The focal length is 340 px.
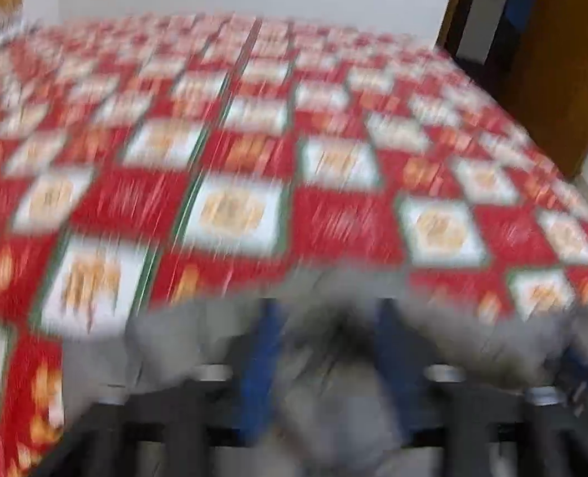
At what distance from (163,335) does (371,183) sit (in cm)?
25.1

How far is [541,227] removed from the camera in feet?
1.076

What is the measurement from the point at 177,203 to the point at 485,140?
0.457 meters

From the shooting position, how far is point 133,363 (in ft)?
0.561

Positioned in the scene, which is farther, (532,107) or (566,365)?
(532,107)

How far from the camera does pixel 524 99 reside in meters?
1.862

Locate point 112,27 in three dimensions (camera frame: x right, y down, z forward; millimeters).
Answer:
(-572, -623, 785)

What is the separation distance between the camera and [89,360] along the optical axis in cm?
16.7

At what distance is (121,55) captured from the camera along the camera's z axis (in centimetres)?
57.9

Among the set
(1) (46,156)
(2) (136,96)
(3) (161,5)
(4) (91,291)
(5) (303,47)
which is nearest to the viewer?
(4) (91,291)

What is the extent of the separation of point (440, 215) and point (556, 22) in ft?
7.505

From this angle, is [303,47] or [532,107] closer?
[303,47]

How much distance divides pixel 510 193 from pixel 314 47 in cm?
56.1

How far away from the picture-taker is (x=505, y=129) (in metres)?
0.522

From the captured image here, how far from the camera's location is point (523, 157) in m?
0.454

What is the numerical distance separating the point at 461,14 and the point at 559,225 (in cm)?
351.1

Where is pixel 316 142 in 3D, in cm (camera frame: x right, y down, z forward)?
(2.5, -11.2, 38.8)

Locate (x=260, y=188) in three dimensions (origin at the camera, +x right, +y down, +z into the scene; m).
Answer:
(-0.032, -0.047, 0.317)

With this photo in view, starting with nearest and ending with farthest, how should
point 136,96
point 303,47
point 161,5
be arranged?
point 136,96 → point 303,47 → point 161,5

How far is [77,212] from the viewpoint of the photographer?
0.267 meters

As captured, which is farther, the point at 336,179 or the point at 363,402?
the point at 336,179

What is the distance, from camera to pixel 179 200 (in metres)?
0.291

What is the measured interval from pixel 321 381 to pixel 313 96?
16.84 inches
